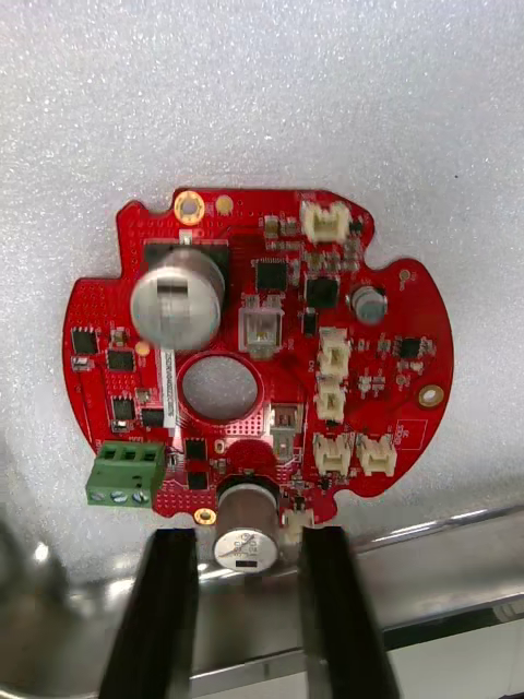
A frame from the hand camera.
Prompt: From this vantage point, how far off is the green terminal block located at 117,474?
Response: Around 10.1 centimetres.

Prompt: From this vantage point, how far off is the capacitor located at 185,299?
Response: Around 7.6 centimetres.

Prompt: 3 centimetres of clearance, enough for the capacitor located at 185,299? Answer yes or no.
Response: Yes.

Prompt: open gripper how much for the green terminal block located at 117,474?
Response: I'd put it at 1.7 centimetres.

